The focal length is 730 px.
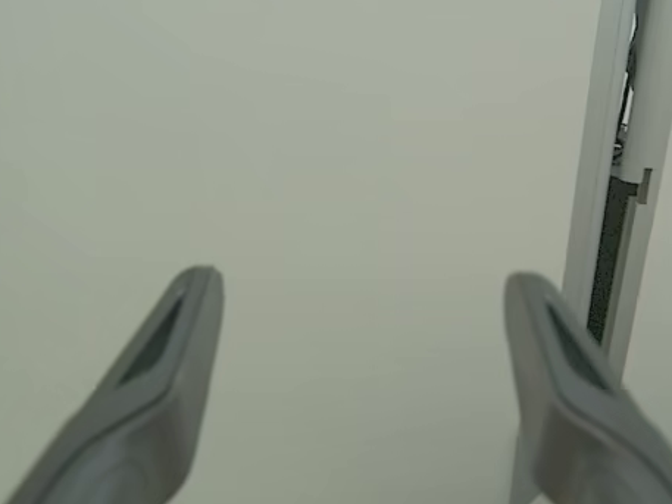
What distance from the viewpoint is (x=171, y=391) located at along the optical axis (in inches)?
3.34

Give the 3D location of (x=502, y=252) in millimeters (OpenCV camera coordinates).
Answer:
(159, 0, 688)

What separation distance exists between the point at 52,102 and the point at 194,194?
152mm

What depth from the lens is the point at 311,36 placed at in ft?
2.090

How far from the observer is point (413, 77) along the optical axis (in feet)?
2.110

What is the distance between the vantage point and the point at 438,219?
682mm

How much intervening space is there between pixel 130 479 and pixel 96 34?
0.640 meters

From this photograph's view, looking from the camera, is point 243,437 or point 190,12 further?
point 243,437

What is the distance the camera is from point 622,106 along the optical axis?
0.653 meters

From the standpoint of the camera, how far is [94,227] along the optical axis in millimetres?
706

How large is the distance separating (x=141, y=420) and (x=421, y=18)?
597 mm

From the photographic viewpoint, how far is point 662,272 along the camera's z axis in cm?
68.6

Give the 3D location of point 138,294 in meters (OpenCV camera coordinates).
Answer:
(-0.195, 0.043, 0.722)

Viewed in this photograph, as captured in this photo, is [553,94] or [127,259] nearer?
[553,94]

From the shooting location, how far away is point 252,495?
31.13 inches

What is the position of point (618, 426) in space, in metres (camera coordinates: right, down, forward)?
(0.030, 0.019, 0.075)

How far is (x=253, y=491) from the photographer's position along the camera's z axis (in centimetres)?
78.9

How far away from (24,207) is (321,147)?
292mm

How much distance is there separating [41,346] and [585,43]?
604mm

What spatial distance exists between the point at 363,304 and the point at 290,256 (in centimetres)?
8.7

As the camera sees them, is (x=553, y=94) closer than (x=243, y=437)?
Yes
